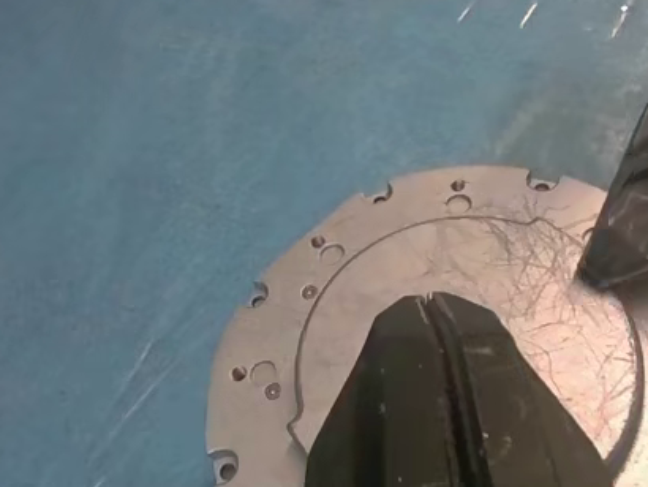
| camera depth of the lid at column 522, row 280 (centimetres) | 11.9 |
| nearest to cam (pixel column 583, row 3|pixel column 245, row 445) | pixel column 245, row 445 |
| line length the lid at column 522, row 280 to pixel column 190, row 426 (centimetres) | 9.0 |
| distance from camera to pixel column 190, row 426 (centimetres) | 15.6 |
